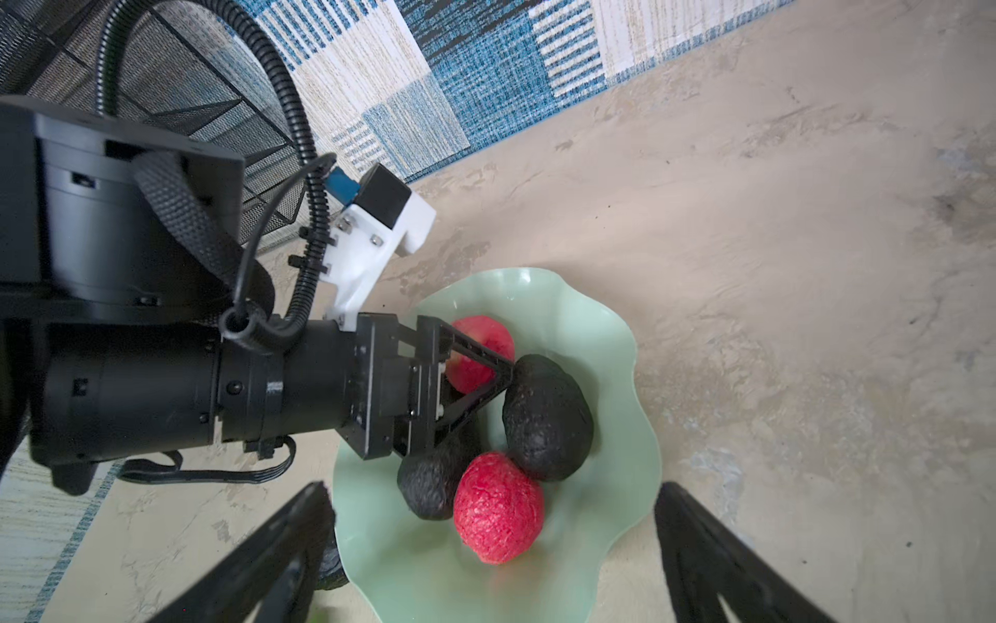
<question>Compared to 0.03 m, is the avocado near [548, 420] wider?
a. Yes b. No</question>
<answer>a. Yes</answer>
<question>Depth estimate for the avocado near [548, 420], please.
a. 0.21 m b. 0.10 m</question>
<answer>a. 0.21 m</answer>
<question>distance camera the red apple near [468, 375]
a. 0.14 m b. 0.45 m c. 0.25 m</question>
<answer>c. 0.25 m</answer>
<question>Give me the direct distance from the red apple near [468, 375] to the avocado near [548, 420].
a. 0.04 m b. 0.07 m c. 0.16 m d. 0.10 m</question>
<answer>b. 0.07 m</answer>
